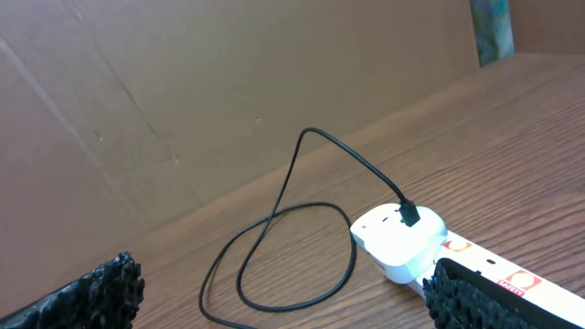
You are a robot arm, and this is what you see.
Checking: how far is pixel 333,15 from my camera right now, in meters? 0.551 m
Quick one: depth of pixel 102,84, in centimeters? 54.8 cm
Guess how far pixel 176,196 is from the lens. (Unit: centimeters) 64.1 cm
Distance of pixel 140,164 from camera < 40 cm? no
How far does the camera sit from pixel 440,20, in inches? 22.7 in
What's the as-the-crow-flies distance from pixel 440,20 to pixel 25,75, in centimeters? 78.2 cm
